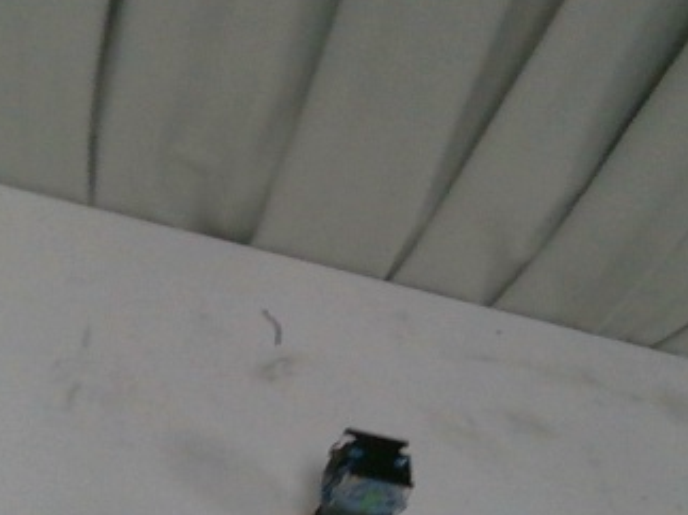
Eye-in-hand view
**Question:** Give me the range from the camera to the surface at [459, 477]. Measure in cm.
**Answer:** 50.3 cm

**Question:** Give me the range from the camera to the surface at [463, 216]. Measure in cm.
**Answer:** 59.9 cm

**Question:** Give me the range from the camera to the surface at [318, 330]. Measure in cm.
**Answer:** 57.1 cm

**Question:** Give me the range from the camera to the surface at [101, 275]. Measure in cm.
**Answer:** 54.2 cm

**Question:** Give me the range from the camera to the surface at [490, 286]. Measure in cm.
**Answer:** 64.8 cm

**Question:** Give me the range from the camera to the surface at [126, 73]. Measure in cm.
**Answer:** 52.1 cm

